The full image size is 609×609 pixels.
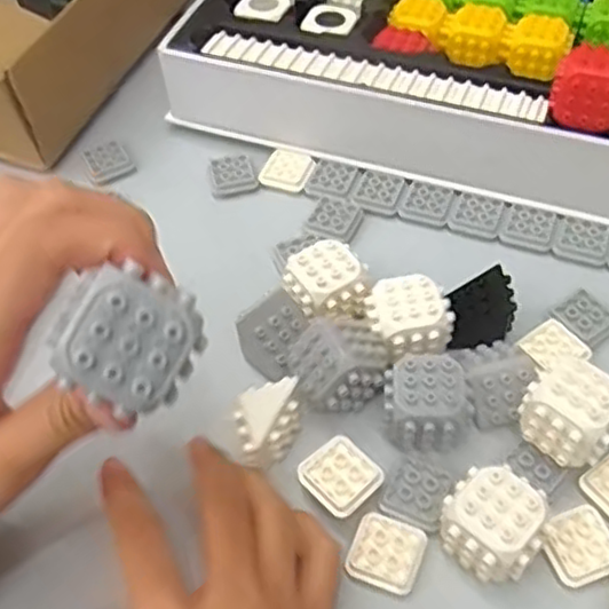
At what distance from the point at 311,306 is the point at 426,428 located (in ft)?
0.265

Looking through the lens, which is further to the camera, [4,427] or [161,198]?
[161,198]

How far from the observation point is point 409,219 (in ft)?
1.378

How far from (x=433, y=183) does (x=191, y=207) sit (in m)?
0.137

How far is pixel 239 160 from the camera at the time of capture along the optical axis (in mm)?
449

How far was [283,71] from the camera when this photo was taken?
42.7 centimetres

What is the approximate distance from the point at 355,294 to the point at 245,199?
111mm

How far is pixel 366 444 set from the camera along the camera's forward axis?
0.346 m

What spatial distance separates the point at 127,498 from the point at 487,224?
0.234 meters

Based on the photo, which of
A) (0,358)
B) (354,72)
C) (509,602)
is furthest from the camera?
(354,72)

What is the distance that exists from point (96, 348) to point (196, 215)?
248 millimetres

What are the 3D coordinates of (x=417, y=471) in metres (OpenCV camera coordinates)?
(0.048, 0.071, 0.326)

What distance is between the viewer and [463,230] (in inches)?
16.21

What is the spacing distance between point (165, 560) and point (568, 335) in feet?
0.688

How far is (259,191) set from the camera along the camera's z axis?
44.0cm

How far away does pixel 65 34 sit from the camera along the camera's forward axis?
43.4 centimetres

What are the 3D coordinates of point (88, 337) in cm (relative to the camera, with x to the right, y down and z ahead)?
(-5.3, 0.8, 18.9)

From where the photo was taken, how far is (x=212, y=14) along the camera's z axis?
459 millimetres

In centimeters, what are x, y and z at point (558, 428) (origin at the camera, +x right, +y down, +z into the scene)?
(10.1, 4.9, 30.4)

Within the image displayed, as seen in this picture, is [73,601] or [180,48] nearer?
[73,601]

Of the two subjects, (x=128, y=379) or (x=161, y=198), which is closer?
(x=128, y=379)

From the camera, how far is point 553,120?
38.0 centimetres

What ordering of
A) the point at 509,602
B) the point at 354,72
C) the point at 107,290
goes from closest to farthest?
the point at 107,290
the point at 509,602
the point at 354,72
